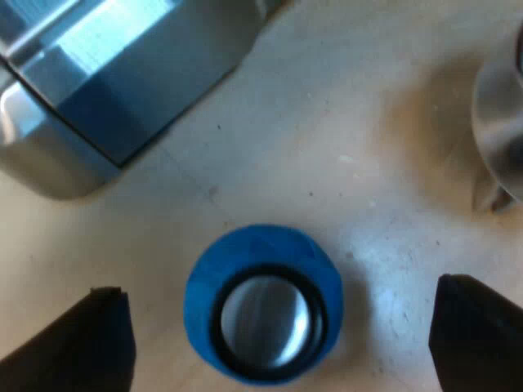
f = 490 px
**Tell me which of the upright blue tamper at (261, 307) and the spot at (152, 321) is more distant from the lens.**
The spot at (152, 321)

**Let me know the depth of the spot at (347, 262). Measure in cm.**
16.9 cm

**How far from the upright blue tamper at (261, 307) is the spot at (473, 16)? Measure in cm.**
13.5 cm

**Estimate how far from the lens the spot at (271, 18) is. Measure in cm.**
18.0 cm

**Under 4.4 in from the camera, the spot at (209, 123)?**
Nope

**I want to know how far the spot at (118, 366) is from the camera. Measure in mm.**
110 mm

